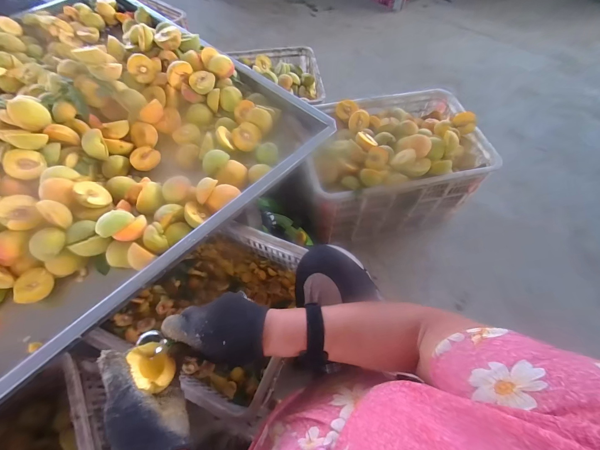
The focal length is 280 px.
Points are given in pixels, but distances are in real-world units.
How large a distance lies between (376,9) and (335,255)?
2.063m

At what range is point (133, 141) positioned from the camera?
639 mm

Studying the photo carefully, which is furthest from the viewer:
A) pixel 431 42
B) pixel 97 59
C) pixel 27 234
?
pixel 431 42

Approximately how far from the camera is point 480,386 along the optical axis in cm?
22.9

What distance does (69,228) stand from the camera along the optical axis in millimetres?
480

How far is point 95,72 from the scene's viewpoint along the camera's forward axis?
0.585m

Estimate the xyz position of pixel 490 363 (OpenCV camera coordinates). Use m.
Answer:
(0.162, 0.119, 0.236)

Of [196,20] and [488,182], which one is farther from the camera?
[196,20]

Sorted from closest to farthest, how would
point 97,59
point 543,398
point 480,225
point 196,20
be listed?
point 543,398 < point 97,59 < point 480,225 < point 196,20

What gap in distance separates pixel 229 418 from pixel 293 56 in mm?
1173

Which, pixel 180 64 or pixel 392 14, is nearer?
pixel 180 64

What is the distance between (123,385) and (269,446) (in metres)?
0.183

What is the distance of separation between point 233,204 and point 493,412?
0.444 meters

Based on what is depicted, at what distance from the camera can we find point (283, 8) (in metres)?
1.886

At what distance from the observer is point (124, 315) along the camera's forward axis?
66.7cm

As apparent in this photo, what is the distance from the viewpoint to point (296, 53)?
1074 mm

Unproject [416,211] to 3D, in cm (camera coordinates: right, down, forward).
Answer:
(36.5, -4.2, 86.7)

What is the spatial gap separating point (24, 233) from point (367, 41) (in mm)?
1853

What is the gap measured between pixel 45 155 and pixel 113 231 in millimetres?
268

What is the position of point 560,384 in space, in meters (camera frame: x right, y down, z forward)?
(0.180, 0.110, 0.191)

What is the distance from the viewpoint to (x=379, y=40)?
1.650 m

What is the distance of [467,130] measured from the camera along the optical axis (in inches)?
33.13
